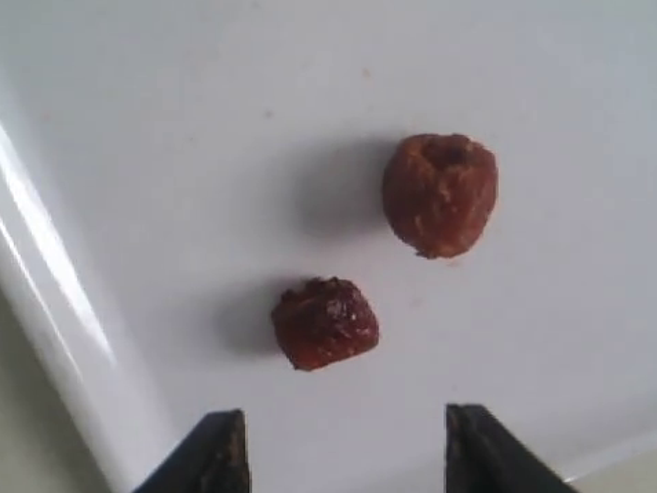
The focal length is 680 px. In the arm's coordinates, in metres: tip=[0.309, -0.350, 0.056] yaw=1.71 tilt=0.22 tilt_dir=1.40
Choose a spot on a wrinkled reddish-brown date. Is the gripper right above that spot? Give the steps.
Wrinkled reddish-brown date: at (325, 321)
Going straight down, the gripper lands at: (302, 329)
Gap right in the image ≈ 0.005 m
Gap up in the image ≈ 0.002 m
Image right, in the arm's axes = (cos(yaw), sin(yaw)) = (cos(1.71), sin(1.71)) = (-0.139, 0.990)
Image up, in the arm's axes = (-sin(yaw), cos(yaw)) = (-0.990, -0.139)
Move = gap right × image right + gap up × image up = 0.005 × (-0.139, 0.990) + 0.002 × (-0.990, -0.139) = (-0.003, 0.005) m
Goal = tip + move = (0.309, -0.350) + (-0.003, 0.005) = (0.306, -0.345) m
Length of the move = √((-0.003)² + 0.005²) = 0.006 m
Lined up (within 0.02 m)? 0.006 < 0.02, so yes
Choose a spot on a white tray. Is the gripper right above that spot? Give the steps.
White tray: at (160, 150)
Going straight down, the gripper lands at: (302, 329)
Gap right in the image ≈ -0.030 m
Gap up in the image ≈ 0.041 m
Image right, in the arm's axes = (cos(yaw), sin(yaw)) = (cos(1.71), sin(1.71)) = (-0.139, 0.990)
Image up, in the arm's axes = (-sin(yaw), cos(yaw)) = (-0.990, -0.139)
Move = gap right × image right + gap up × image up = -0.030 × (-0.139, 0.990) + 0.041 × (-0.990, -0.139) = (-0.036, -0.035) m
Goal = tip + move = (0.309, -0.350) + (-0.036, -0.035) = (0.273, -0.385) m
Length of the move = √((-0.036)² + (-0.035)²) = 0.050 m
Lined up (within 0.02 m)? 0.050 ≥ 0.02, so no
